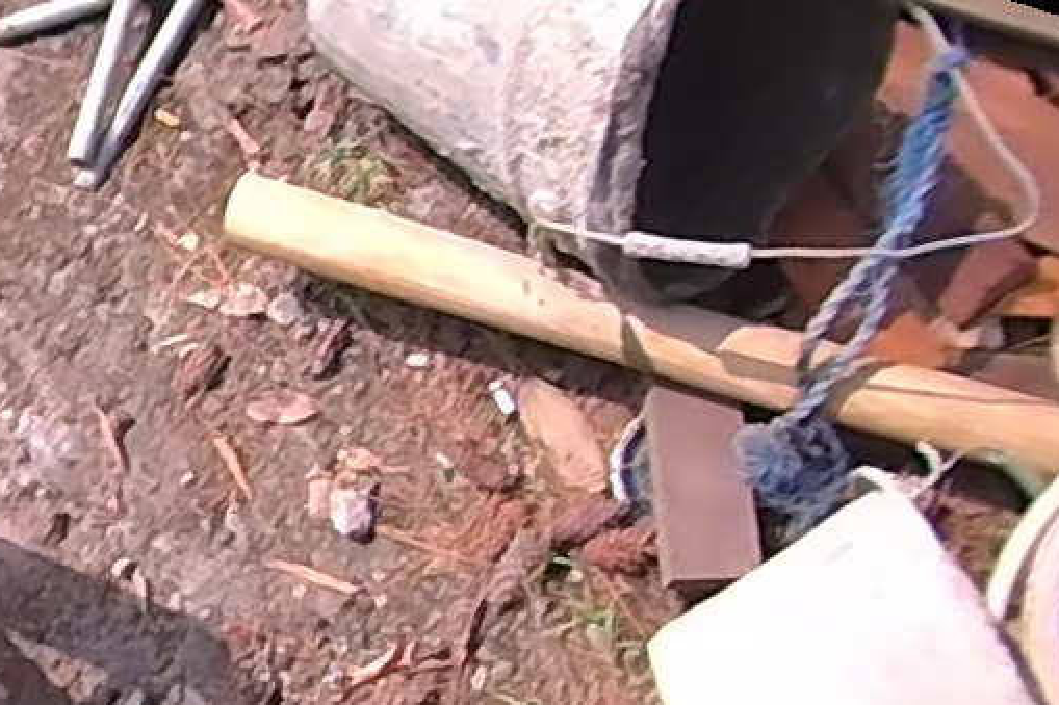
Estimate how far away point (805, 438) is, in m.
0.869
